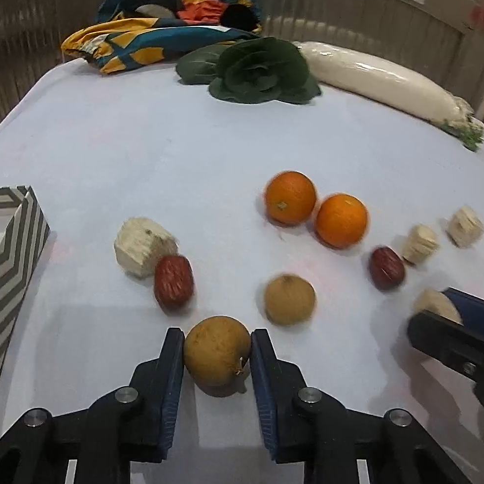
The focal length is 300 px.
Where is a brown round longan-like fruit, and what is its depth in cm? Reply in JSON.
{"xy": [217, 357], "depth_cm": 10.4}
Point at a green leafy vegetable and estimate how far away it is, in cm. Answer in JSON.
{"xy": [259, 71], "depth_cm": 30.0}
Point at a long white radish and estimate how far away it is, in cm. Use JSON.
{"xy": [382, 81], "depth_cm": 32.0}
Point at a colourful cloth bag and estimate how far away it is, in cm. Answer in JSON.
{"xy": [170, 22], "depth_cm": 32.9}
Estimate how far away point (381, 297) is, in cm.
15.8
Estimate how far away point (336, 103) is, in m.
0.320
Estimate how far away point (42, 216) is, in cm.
15.6
